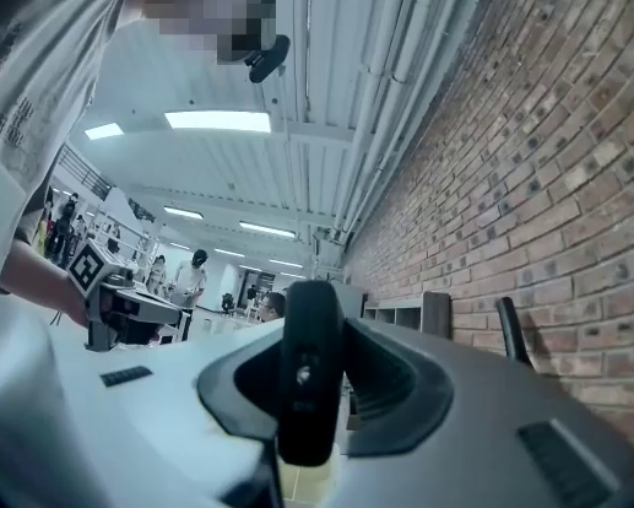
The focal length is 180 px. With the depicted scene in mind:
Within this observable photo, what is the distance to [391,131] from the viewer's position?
4.259 ft

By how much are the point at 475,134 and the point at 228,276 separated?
15.932 feet

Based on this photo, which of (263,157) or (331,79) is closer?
(331,79)

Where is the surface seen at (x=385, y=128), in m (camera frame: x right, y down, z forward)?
(0.518, -0.947, 1.164)

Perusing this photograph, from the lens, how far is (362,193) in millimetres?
2018

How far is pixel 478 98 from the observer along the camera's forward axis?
46.5cm

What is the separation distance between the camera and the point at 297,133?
1.60 metres

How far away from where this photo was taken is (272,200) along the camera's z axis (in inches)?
131.50

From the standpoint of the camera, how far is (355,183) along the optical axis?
6.632ft

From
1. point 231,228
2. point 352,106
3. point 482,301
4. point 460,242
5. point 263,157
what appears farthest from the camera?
point 231,228

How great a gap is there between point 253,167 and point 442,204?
8.326ft

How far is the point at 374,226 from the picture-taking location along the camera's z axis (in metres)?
2.10

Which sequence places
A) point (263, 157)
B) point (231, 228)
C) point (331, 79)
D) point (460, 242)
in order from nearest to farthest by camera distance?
point (460, 242) < point (331, 79) < point (263, 157) < point (231, 228)

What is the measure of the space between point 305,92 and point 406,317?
1943 millimetres

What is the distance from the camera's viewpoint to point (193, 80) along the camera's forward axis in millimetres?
1220

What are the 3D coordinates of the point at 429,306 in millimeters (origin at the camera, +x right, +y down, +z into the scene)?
(449, 220, 672)

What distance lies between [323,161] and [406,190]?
1286mm

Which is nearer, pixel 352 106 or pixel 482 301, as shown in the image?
pixel 482 301

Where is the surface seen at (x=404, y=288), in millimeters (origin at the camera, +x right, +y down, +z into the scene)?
(563, 238, 1143)

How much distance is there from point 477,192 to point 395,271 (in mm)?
853

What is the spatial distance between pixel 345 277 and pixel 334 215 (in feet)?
3.92

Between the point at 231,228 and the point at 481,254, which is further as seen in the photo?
the point at 231,228

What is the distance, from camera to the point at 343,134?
5.269 ft
